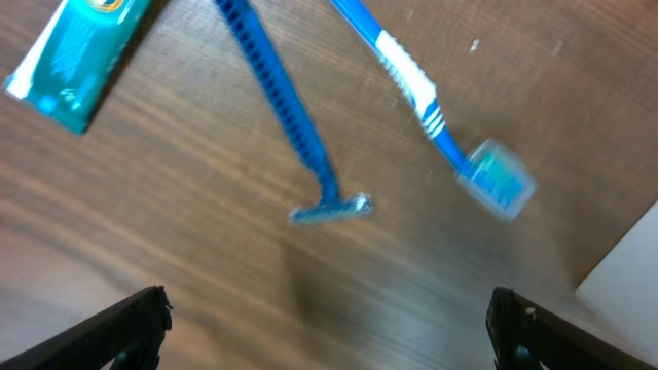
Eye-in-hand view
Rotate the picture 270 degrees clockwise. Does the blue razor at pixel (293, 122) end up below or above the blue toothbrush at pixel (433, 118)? below
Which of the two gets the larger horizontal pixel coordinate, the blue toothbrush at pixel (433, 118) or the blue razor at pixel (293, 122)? the blue toothbrush
